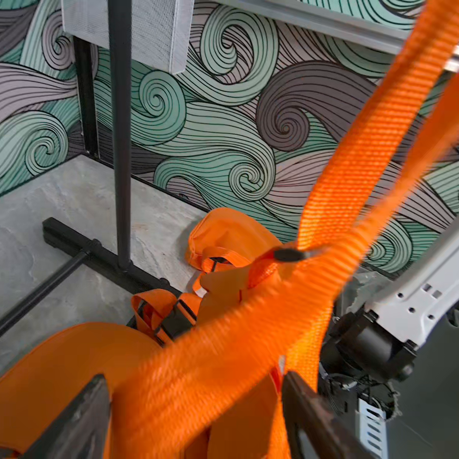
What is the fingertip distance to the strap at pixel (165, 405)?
0.014m

